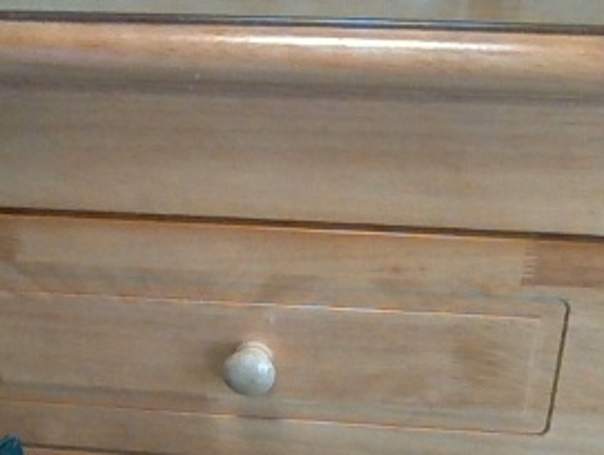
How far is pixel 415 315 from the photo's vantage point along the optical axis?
427 mm

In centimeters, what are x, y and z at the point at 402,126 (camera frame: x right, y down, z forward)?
(4.2, -4.3, 37.6)

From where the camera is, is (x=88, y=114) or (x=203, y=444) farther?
(x=203, y=444)

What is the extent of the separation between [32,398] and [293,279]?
0.559ft

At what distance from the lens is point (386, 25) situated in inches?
14.07

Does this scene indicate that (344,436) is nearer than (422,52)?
No

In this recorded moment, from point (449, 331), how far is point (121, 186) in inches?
6.71

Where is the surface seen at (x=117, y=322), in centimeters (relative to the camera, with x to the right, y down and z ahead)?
(-9.4, 4.8, 45.1)

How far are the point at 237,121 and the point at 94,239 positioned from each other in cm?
9.9

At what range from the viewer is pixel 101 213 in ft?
1.397

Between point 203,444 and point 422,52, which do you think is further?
point 203,444

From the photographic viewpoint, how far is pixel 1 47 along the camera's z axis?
1.216 feet

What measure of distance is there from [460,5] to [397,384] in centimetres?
18.9

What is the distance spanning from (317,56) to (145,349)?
0.612ft

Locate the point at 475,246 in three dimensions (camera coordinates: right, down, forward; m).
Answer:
(0.079, 0.009, 0.406)

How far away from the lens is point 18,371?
1.564ft

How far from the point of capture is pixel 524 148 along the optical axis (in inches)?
14.78

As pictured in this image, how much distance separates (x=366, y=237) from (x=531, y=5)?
4.86 inches

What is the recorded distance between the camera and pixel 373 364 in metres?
0.445

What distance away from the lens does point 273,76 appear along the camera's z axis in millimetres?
363

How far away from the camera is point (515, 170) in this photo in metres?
0.382
